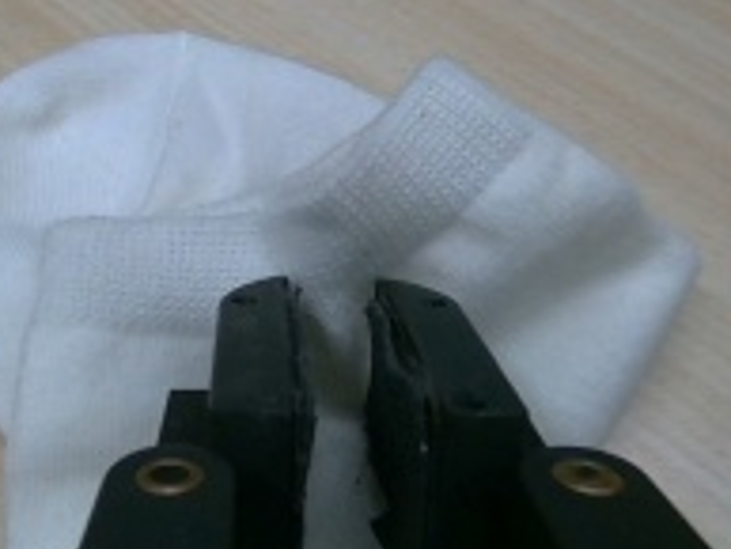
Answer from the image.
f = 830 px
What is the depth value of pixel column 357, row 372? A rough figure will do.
Approx. 10 centimeters
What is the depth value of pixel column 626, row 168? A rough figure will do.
Approx. 14 centimeters
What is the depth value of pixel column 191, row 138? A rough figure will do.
Approx. 12 centimeters
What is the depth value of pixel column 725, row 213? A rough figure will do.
Approx. 14 centimeters
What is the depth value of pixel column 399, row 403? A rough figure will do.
Approx. 8 centimeters
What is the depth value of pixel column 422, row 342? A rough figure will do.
Approx. 8 centimeters
